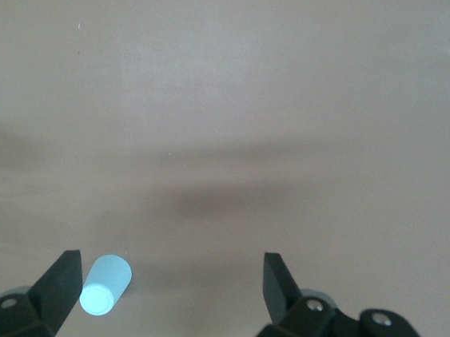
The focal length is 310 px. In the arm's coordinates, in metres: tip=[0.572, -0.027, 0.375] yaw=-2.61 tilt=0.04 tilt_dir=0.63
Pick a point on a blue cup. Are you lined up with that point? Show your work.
Blue cup: at (105, 286)
Going straight down, the gripper lands at: (196, 155)
Gap right in the picture ~ -0.146 m
Gap up in the picture ~ -0.204 m
Picture right, in the arm's axes = (cos(yaw), sin(yaw)) = (cos(-2.61), sin(-2.61)) = (-0.862, -0.507)
Picture up, in the arm's axes = (-sin(yaw), cos(yaw)) = (0.507, -0.862)
Move = gap right * picture right + gap up * picture up = -0.146 * (-0.862, -0.507) + (-0.204) * (0.507, -0.862) = (0.022, 0.250) m
Goal = tip + move = (0.572, -0.027) + (0.022, 0.250) = (0.594, 0.223) m
Distance to move = sqrt(0.022**2 + 0.250**2) = 0.251 m
Lined up (within 0.02 m)? 0.251 >= 0.02, so no
